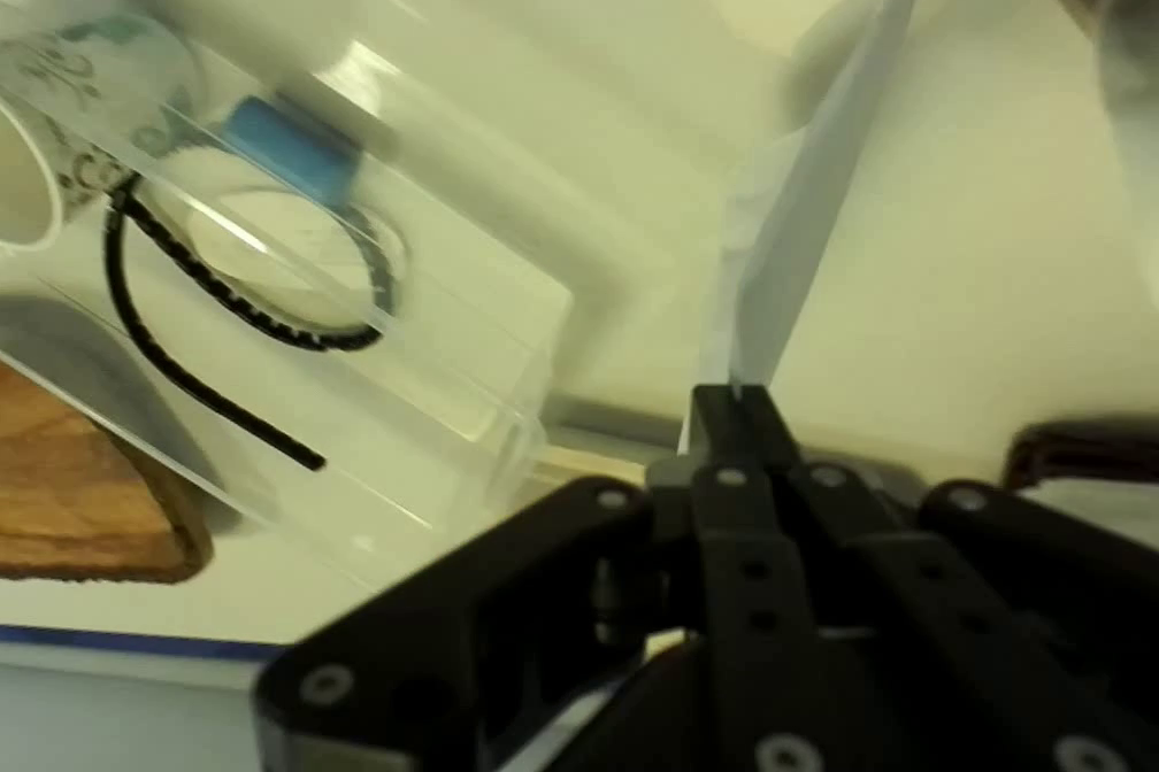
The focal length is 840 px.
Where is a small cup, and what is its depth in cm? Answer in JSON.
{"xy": [5, 167], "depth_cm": 40.1}
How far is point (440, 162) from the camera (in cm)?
43.6
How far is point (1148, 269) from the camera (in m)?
0.265
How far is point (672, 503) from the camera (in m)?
0.129
